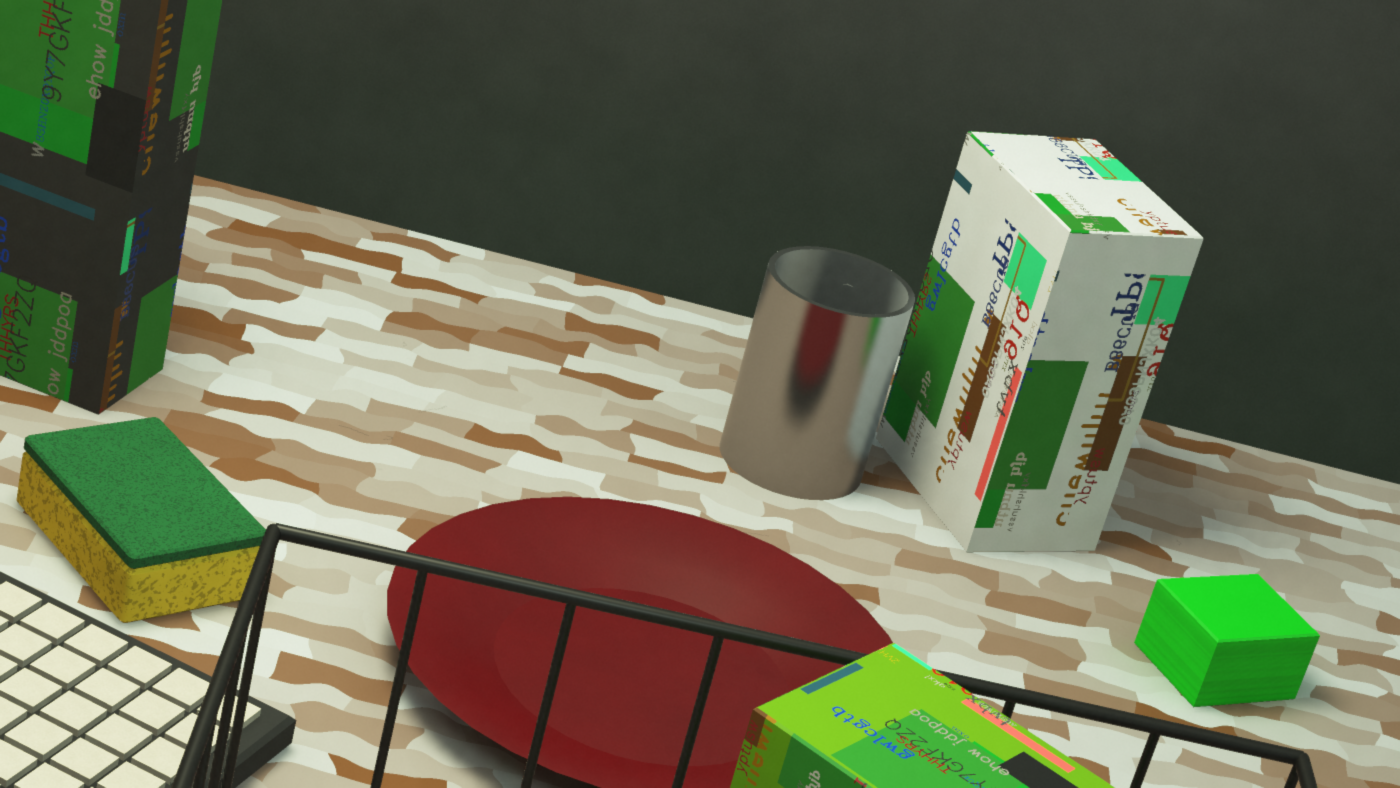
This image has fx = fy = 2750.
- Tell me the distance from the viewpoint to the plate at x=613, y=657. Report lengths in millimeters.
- 1066 millimetres.
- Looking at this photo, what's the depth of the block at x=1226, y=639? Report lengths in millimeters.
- 1128 millimetres.
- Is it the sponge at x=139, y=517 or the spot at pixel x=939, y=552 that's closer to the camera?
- The sponge at x=139, y=517.
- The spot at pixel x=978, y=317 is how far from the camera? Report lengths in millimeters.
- 1206 millimetres.
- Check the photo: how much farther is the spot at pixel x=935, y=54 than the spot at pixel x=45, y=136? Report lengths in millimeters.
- 385 millimetres.
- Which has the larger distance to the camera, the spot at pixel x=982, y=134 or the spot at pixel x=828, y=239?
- The spot at pixel x=828, y=239.
